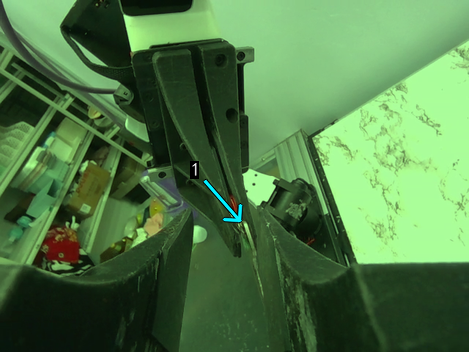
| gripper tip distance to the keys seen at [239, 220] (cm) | 2.0 |
